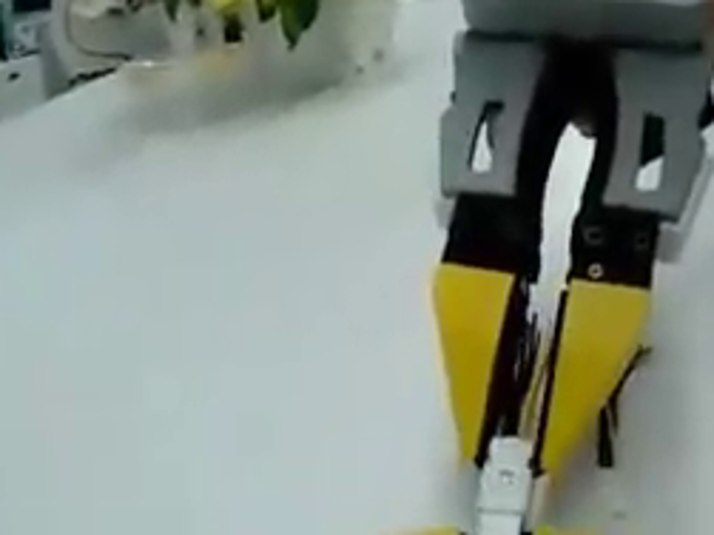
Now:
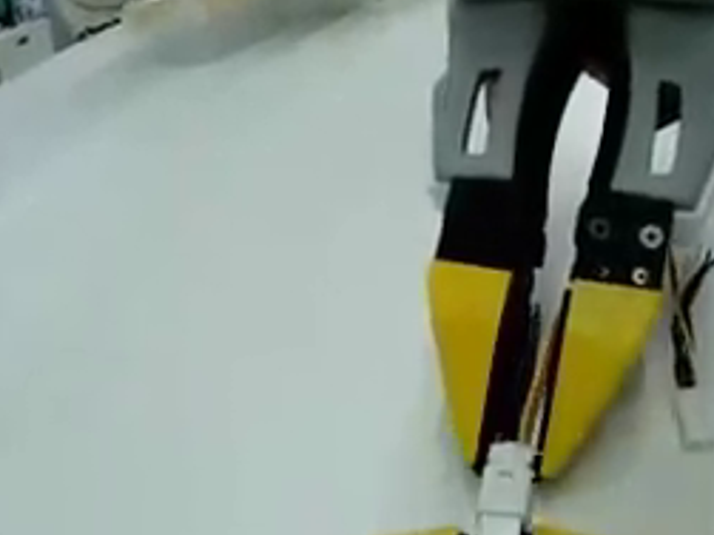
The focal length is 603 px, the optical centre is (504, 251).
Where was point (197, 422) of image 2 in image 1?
[197, 472]
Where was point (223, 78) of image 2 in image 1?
[213, 145]
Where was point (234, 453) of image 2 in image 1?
[229, 499]
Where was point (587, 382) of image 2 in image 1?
moved
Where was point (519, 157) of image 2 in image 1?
moved
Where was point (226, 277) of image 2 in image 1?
[219, 346]
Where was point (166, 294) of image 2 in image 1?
[166, 358]
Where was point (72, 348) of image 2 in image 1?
[82, 401]
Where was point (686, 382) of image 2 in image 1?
[607, 452]
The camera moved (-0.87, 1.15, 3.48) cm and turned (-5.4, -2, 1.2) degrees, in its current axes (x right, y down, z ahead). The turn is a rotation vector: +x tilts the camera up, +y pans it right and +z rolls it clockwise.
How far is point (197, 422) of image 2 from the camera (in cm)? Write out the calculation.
Same point in image 1: (197, 472)
Lens distortion: too large to triangulate
Estimated depth ≈ 15.9 cm
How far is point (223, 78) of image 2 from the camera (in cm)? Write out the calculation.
Same point in image 1: (213, 145)
Lens distortion: too large to triangulate
Estimated depth ≈ 47.3 cm
